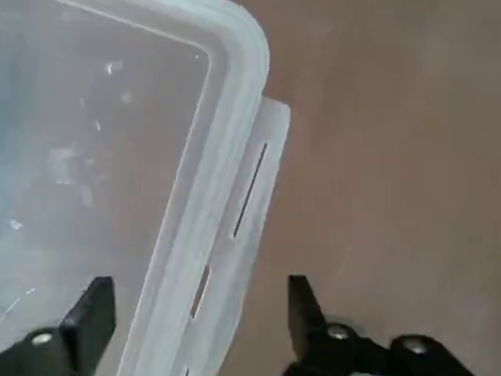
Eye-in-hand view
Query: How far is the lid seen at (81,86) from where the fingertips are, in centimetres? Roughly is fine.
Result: 14
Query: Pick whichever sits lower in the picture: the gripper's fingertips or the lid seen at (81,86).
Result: the gripper's fingertips
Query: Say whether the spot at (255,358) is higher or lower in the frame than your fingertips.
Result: lower
